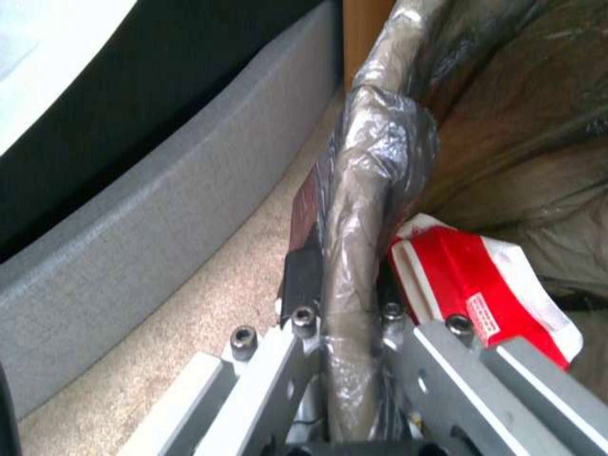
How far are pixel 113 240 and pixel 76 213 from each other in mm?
44

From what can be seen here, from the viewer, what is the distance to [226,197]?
1.578 feet

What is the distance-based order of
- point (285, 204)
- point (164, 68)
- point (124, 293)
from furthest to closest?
point (285, 204) → point (124, 293) → point (164, 68)

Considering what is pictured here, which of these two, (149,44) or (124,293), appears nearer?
(149,44)

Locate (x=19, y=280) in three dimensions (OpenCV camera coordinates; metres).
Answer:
(-0.310, 0.042, 0.335)

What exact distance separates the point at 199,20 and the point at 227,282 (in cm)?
27.9

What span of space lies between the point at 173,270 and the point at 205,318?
0.074 metres

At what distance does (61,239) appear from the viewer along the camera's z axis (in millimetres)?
349

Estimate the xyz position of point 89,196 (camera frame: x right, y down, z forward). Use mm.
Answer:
(-249, -29, 357)

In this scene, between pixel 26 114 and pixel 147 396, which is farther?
pixel 147 396

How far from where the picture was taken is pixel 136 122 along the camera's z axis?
13.73 inches

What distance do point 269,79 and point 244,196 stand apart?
144mm

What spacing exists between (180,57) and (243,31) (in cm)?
9.5

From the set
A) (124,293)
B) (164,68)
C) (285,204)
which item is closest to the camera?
(164,68)

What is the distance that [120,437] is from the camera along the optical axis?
40.8 cm

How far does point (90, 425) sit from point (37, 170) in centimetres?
27.0

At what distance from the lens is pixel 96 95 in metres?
0.300

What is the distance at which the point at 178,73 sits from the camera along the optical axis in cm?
35.7

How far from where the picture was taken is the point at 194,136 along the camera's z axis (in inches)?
16.02

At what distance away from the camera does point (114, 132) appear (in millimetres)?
334

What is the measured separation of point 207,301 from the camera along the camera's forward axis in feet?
1.576

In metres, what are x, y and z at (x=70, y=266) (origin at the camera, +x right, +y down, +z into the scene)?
(-0.272, 0.032, 0.358)

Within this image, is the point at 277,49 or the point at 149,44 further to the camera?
the point at 277,49
